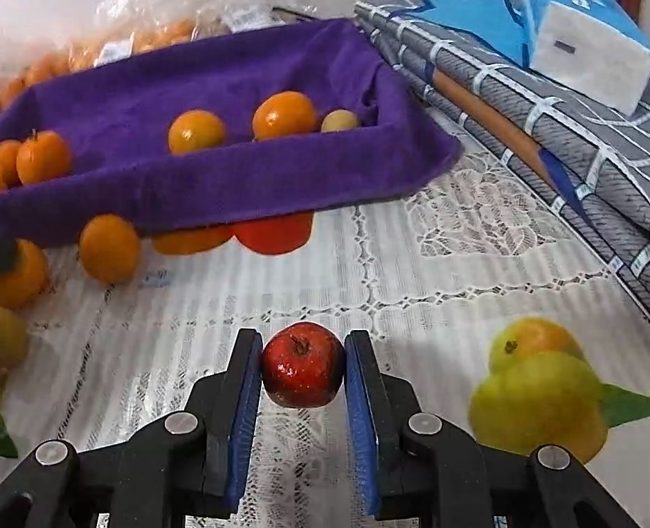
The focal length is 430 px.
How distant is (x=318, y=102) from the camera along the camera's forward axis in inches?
10.77

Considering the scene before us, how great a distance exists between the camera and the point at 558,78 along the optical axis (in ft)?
0.787

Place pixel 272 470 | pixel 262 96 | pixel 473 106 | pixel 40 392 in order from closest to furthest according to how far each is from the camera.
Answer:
pixel 272 470 → pixel 40 392 → pixel 473 106 → pixel 262 96

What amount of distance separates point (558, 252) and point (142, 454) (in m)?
0.182

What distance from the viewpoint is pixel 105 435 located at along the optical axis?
134 millimetres

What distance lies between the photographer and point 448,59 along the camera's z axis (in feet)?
0.735

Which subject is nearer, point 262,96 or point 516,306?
point 516,306

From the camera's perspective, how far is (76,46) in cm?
41.6

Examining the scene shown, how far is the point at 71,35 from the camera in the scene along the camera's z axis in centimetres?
44.2

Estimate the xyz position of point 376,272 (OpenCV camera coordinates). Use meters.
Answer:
(0.022, 0.004, 0.180)

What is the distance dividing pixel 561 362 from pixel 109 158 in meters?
0.290

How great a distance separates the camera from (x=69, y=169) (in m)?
0.245

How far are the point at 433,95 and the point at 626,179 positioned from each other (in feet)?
0.490

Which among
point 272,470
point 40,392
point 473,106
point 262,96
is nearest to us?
point 272,470

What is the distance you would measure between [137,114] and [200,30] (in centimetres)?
14.6

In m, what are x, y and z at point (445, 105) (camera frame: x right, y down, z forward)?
(0.077, -0.099, 0.250)

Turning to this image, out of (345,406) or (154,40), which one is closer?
(345,406)

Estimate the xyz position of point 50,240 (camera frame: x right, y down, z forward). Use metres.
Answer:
(-0.157, -0.011, 0.207)

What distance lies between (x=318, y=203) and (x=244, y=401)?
0.435 ft

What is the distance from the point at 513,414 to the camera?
129mm

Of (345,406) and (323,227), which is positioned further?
(323,227)

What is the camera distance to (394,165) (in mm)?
198

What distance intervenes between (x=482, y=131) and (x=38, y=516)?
0.251 meters
